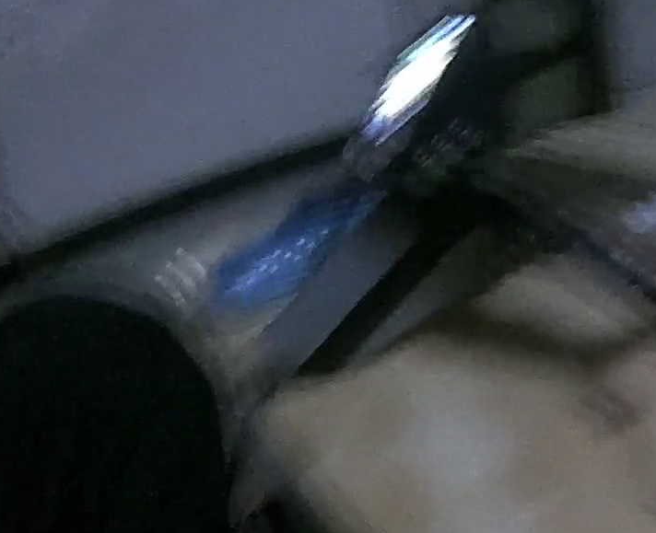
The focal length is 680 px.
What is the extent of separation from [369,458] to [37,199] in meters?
2.261

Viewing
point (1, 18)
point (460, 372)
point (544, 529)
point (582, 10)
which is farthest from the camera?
point (1, 18)

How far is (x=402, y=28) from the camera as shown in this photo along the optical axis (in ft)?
8.697

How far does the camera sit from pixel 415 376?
38.0cm

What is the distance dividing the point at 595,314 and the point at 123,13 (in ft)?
7.460

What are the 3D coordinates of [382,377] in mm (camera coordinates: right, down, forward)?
(31, 63, 385)

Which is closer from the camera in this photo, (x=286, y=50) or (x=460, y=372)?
(x=460, y=372)

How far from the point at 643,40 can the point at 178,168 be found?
1671 mm

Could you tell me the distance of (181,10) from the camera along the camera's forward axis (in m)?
2.335

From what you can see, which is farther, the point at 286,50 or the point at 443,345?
the point at 286,50

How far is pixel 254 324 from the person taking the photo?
1.580 ft

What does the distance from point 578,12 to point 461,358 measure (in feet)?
3.523

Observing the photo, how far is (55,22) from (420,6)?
131.5 cm

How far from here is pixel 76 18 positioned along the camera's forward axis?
2204 millimetres

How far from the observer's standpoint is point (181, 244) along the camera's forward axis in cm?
251.5

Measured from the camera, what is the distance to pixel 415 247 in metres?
0.366

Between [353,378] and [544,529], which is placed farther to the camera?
[353,378]

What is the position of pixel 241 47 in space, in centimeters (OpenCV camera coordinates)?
(-32.9, -81.7, 245.8)

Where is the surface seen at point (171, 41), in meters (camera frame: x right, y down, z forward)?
(-0.569, -0.818, 2.352)

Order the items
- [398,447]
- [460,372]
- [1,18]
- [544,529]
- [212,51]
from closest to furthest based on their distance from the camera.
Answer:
[544,529]
[398,447]
[460,372]
[1,18]
[212,51]

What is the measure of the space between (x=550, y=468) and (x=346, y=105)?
2522 millimetres

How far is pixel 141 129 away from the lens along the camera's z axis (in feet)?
7.840

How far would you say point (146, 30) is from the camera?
7.571 feet
